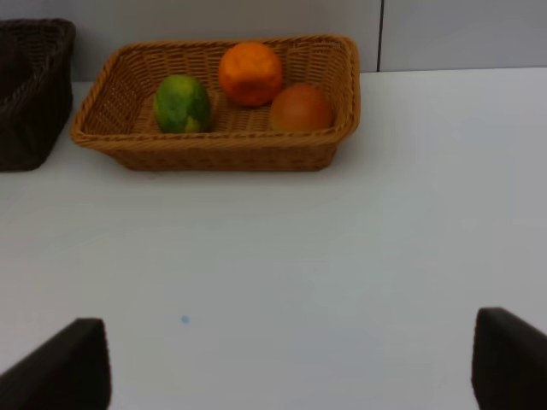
Measured against the claw, the tan basket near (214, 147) lies left.
Measured along the approach axis, the fingertips are short of the tan basket by 376mm.
